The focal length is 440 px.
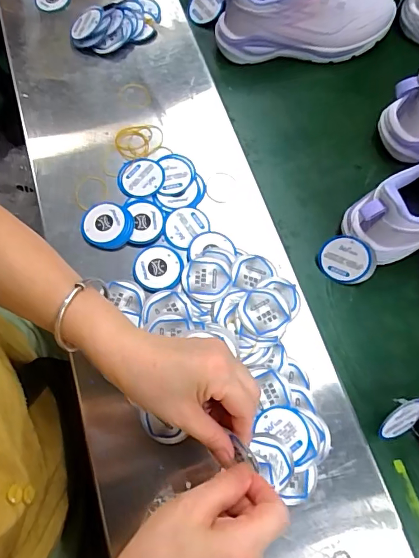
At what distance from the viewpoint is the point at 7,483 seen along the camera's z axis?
0.993ft

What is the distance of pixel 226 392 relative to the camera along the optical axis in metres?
0.306

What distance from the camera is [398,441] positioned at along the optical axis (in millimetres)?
431

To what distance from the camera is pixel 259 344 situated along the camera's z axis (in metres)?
0.417

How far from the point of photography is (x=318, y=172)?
1.671ft

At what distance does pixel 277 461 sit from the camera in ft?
1.274

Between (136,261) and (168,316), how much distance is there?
6.9 cm

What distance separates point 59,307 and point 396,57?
0.520 meters

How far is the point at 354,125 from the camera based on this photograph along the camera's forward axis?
1.751ft

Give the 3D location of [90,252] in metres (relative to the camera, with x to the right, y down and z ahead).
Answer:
(-0.126, -0.028, 0.446)

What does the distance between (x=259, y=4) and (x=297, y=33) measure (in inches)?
2.30

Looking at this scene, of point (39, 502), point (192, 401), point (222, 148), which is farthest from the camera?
point (222, 148)

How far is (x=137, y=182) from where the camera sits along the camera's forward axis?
0.468 m

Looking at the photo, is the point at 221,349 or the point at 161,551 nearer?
the point at 161,551

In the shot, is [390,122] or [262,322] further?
[390,122]

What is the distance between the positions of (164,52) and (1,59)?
956mm

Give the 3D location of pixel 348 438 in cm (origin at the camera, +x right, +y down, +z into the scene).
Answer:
(11.8, 13.9, 40.6)

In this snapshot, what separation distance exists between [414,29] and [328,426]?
489 millimetres

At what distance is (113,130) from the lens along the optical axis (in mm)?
496

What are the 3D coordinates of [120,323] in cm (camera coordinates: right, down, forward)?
(-6.9, 3.3, 32.8)

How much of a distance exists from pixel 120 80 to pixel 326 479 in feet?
1.566

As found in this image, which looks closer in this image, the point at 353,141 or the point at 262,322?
the point at 262,322

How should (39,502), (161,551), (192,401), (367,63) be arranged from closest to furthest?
(161,551) < (192,401) < (39,502) < (367,63)
